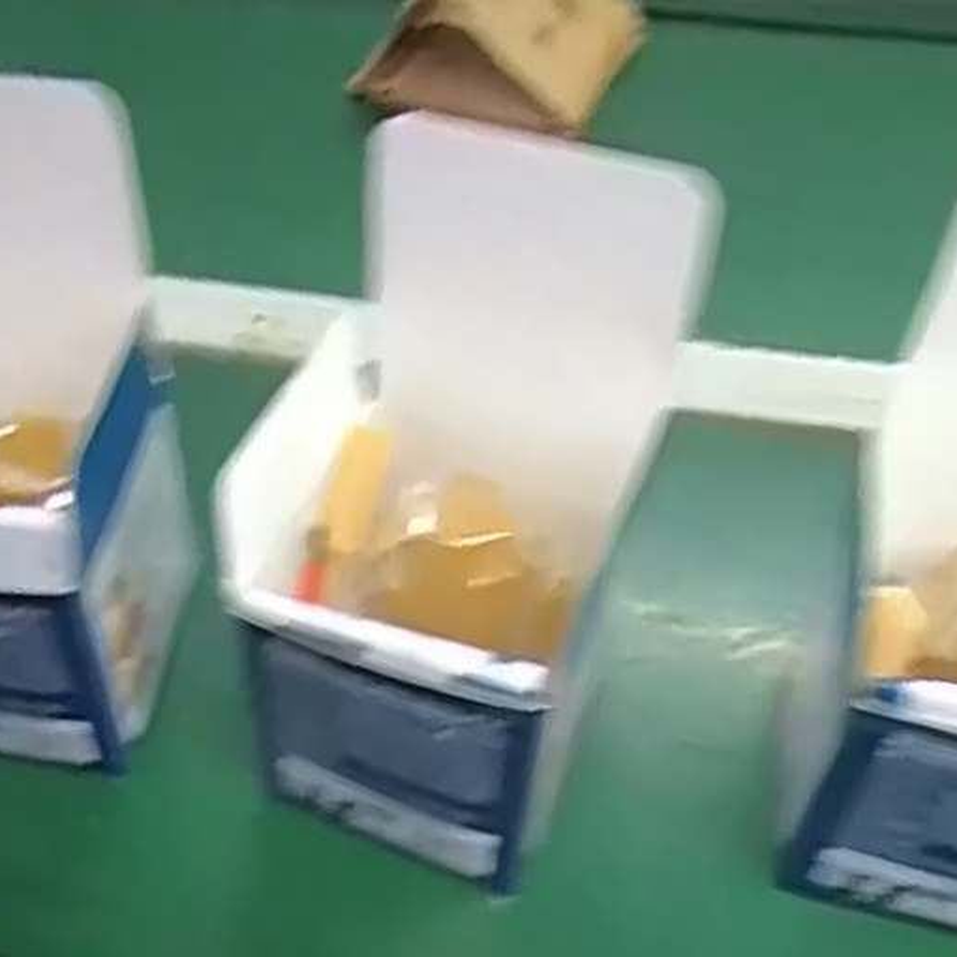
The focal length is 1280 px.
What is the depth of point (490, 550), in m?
0.288
